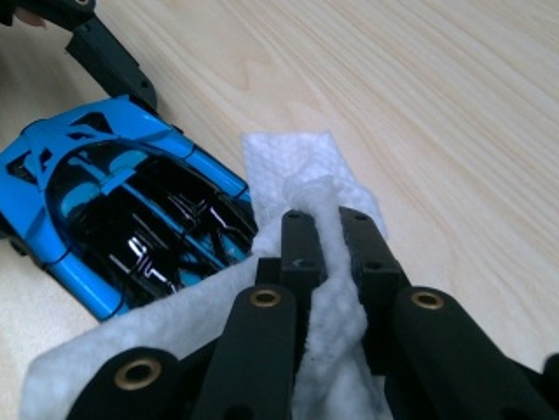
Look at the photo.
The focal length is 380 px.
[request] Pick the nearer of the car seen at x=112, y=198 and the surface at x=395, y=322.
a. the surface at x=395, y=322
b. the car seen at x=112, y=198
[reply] a
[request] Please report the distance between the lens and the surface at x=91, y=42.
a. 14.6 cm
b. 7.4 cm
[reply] a
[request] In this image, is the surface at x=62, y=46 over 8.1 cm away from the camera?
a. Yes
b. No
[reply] a
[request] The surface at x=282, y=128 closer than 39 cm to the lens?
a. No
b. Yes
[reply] b
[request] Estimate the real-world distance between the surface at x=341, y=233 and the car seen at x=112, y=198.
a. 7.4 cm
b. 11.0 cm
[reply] a
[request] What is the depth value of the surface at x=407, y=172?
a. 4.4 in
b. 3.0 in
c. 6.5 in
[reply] c
